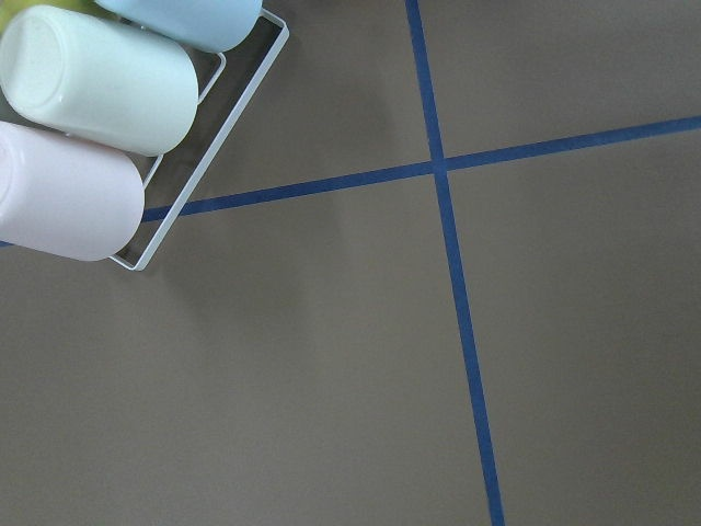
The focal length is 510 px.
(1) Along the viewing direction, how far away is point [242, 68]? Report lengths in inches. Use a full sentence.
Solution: The distance from the camera to point [242, 68] comes out to 15.9 inches.
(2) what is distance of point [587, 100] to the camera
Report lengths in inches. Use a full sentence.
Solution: The distance from the camera to point [587, 100] comes out to 15.2 inches.
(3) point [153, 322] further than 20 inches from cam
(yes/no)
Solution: no
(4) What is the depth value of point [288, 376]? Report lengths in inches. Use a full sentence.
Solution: As far as I can tell, point [288, 376] is 15.6 inches from the camera.
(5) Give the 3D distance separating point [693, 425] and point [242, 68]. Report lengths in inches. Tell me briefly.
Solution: Straight-line distance, point [693, 425] to point [242, 68]: 17.2 inches.
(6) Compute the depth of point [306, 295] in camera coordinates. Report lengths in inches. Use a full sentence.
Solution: In camera coordinates, point [306, 295] has a depth of 15.6 inches.
